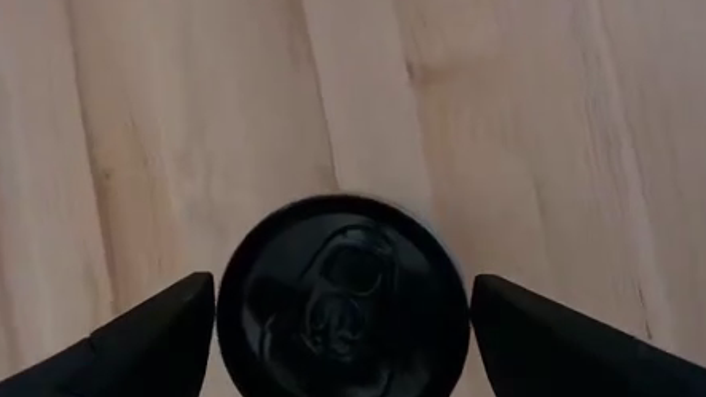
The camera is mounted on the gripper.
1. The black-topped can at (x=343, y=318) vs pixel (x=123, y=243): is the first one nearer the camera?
Yes.
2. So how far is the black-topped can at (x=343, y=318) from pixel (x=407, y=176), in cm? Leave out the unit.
16.3
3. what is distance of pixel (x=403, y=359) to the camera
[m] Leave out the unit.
0.109
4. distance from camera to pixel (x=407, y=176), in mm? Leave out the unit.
265
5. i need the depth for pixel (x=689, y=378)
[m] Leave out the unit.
0.068
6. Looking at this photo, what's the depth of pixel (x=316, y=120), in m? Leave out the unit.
0.271
